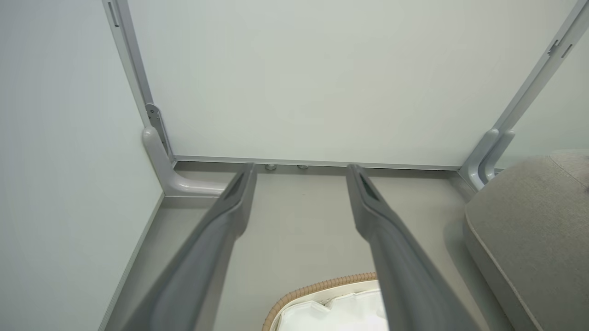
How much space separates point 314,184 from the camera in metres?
0.719

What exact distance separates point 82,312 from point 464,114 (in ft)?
2.980

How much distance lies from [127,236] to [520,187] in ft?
2.458

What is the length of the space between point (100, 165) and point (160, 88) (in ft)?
0.827

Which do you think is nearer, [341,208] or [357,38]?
[357,38]

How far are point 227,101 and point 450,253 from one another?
69.5 centimetres

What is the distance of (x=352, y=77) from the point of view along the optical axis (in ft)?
1.731

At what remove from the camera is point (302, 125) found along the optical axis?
59.9cm

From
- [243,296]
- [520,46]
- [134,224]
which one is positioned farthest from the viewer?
[520,46]

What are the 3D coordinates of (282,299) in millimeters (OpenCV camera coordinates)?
(-20, 209, 322)

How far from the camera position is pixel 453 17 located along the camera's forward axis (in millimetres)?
461

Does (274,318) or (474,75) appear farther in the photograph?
(474,75)

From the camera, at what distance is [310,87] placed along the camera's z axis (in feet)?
1.755

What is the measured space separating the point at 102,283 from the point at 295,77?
51.9 centimetres

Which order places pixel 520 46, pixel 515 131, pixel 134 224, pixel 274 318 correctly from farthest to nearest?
pixel 515 131 > pixel 520 46 > pixel 134 224 > pixel 274 318

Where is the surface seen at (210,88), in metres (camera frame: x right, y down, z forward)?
(-0.198, -0.158, 0.514)

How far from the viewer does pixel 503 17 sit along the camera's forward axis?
467 millimetres

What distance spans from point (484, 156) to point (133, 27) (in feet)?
3.352

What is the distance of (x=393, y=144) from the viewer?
672mm

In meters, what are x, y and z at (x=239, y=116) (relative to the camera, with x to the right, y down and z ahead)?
(-0.144, -0.101, 0.567)

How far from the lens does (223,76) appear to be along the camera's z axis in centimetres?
49.9

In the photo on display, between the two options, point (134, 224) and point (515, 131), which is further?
point (515, 131)

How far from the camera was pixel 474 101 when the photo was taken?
1.961 feet
